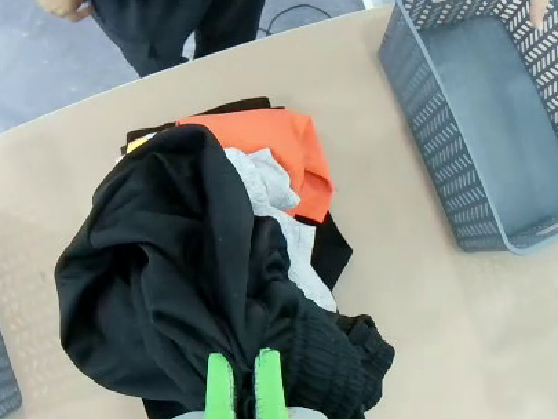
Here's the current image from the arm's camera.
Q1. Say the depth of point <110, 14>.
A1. 72.7 centimeters.

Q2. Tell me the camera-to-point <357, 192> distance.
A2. 56.9 centimeters.

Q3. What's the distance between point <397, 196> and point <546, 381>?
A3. 31.2 centimeters.

